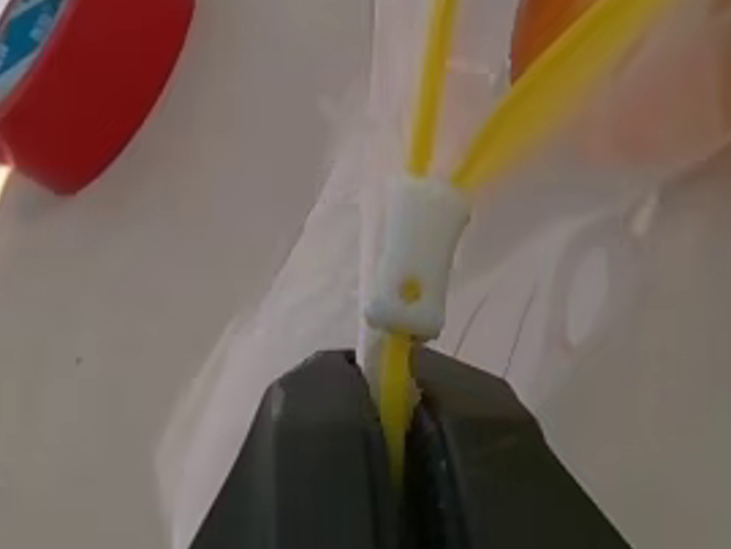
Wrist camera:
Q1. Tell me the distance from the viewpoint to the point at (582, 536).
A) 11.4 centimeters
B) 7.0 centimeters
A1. B) 7.0 centimeters

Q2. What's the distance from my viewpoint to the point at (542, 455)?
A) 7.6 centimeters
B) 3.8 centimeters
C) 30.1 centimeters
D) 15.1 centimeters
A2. A) 7.6 centimeters

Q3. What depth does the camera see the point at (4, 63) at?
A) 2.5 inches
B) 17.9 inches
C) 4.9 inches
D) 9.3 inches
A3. B) 17.9 inches

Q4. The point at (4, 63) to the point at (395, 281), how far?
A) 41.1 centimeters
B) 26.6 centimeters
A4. A) 41.1 centimeters

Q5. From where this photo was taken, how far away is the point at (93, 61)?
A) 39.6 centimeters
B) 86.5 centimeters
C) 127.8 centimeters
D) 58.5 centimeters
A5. A) 39.6 centimeters

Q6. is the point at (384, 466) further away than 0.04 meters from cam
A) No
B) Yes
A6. B) Yes

